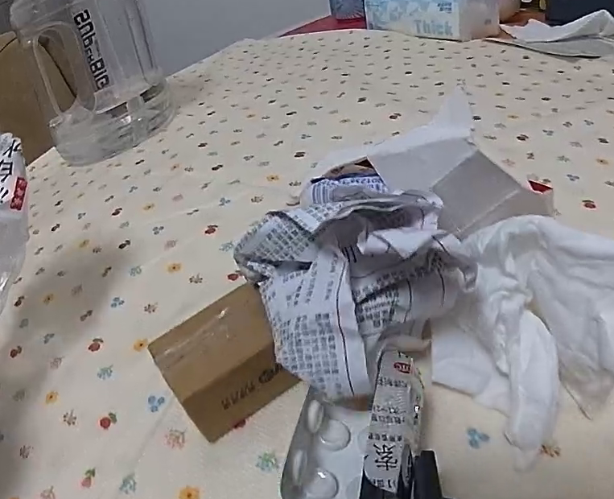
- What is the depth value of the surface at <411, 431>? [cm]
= 11.6
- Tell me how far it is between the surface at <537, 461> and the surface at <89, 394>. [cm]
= 17.0
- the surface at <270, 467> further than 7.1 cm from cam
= yes
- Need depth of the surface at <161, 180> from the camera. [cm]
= 33.2
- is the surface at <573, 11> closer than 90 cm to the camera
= yes
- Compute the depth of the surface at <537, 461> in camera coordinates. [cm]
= 12.4
